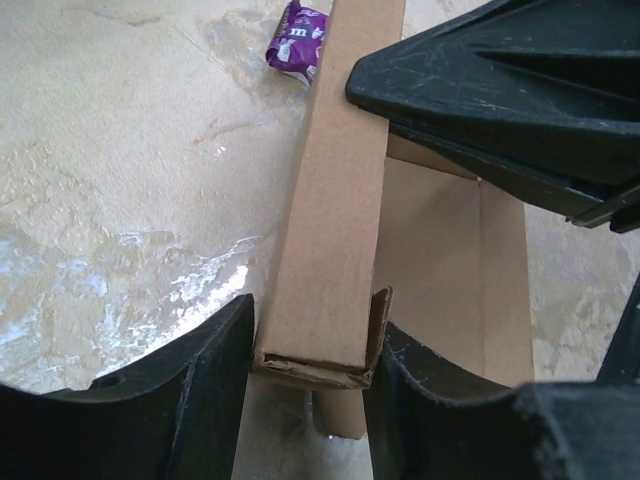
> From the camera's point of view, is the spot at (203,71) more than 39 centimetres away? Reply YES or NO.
NO.
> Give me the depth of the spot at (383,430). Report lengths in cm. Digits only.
9.2
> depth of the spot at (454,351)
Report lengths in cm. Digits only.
18.5
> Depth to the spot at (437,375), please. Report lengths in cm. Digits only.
7.8
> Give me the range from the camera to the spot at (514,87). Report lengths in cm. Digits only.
10.2
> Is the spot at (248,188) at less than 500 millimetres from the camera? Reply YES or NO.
YES.
